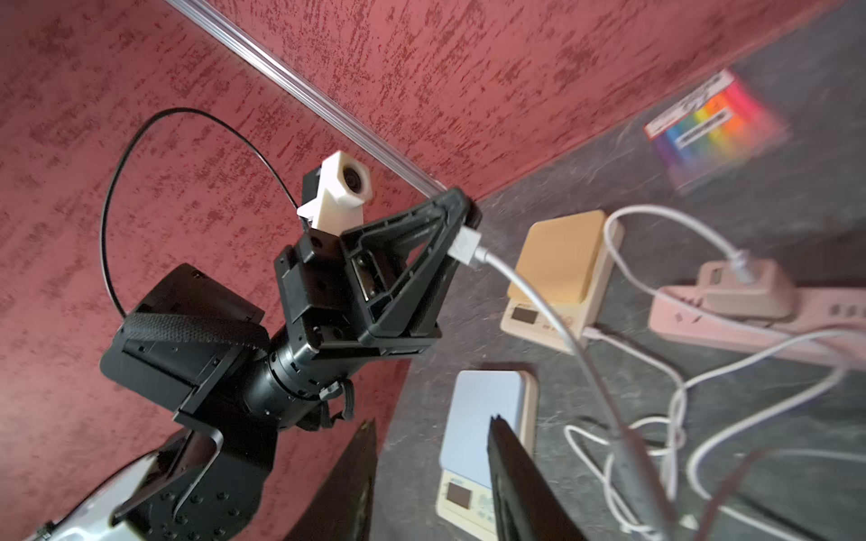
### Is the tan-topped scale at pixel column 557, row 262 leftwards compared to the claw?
No.

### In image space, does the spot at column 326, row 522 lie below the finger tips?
Yes.

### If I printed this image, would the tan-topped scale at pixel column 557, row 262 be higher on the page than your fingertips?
Yes.

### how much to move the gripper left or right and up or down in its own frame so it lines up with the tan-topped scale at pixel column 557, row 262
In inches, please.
Right 6.8 inches / down 3.6 inches.

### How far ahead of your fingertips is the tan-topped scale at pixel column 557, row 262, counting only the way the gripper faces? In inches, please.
12.2 inches.

